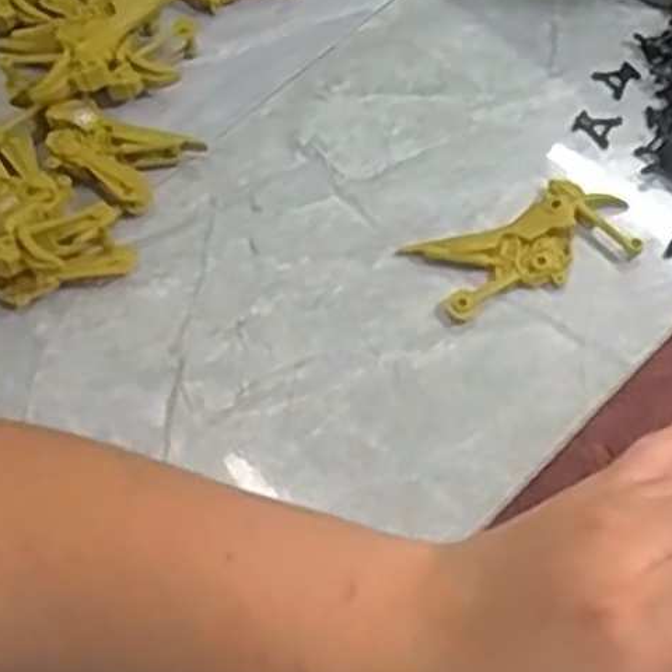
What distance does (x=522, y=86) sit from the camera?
55.1 centimetres

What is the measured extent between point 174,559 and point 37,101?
29.3cm

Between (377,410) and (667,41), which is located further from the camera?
(667,41)

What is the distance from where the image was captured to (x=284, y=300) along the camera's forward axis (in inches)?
19.73

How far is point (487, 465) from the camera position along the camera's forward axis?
453mm

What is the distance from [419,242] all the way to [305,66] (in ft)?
0.447

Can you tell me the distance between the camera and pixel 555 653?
28.6cm

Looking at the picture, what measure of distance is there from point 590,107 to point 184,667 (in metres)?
0.335

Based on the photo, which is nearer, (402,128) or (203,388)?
(203,388)

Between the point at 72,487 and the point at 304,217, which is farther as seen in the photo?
the point at 304,217

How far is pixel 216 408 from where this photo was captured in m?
0.480

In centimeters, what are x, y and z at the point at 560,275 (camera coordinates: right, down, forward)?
(10.2, -2.8, 48.8)

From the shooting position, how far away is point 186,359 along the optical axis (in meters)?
0.493

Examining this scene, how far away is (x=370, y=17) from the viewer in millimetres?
587

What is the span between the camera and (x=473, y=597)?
313 millimetres

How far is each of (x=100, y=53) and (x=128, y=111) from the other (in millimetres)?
36

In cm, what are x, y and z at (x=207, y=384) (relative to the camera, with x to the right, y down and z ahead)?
(-5.6, 1.9, 48.7)

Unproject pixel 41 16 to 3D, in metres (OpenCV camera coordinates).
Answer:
(-0.167, -0.180, 0.596)

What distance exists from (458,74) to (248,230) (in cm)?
14.2

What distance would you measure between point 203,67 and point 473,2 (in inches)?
6.22

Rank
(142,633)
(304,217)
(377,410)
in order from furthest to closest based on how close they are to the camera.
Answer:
(304,217)
(377,410)
(142,633)

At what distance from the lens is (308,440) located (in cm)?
46.7

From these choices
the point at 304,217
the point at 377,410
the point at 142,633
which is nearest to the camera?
the point at 142,633
